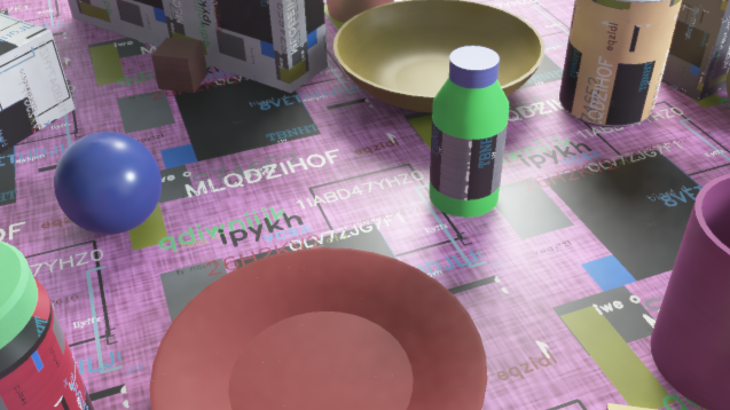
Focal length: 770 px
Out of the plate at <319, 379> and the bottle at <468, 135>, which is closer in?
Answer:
plate
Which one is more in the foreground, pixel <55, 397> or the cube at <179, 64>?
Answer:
pixel <55, 397>
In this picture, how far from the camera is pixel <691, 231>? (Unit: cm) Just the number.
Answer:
37.1
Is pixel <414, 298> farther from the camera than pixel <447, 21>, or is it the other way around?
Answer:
pixel <447, 21>
